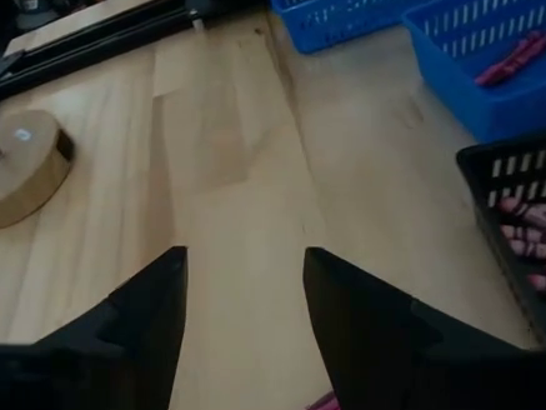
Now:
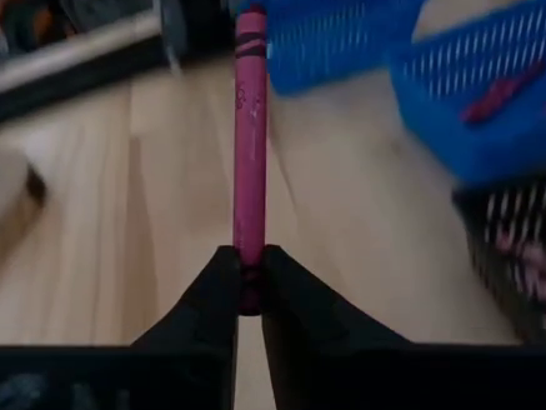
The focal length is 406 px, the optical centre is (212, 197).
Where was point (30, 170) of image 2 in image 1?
[60, 130]
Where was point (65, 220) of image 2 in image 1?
[92, 178]
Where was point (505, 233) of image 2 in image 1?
[511, 194]
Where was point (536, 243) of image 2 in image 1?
[542, 204]
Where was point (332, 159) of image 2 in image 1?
[349, 119]
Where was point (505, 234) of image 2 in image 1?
[511, 195]
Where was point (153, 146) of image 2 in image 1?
[175, 107]
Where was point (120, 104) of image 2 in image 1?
[145, 65]
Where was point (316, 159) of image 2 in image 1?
[333, 119]
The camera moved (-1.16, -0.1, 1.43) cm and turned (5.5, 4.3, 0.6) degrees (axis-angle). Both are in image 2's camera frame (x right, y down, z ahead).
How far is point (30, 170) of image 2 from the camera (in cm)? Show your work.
In image 1: (60, 130)
Lens distortion: small
Corrected for the turn = (60, 130) rotated by (-5.5, -4.3, -0.6) degrees = (26, 170)
Shift in x = 26 - 30 = -4 px, too small to triangulate
Depth ~ 39.3 cm
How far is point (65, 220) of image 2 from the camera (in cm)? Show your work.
In image 1: (92, 178)
Lens distortion: small
Corrected for the turn = (92, 178) rotated by (-5.5, -4.3, -0.6) degrees = (58, 218)
Shift in x = 58 - 65 = -7 px, too small to triangulate
Depth ~ 37.3 cm
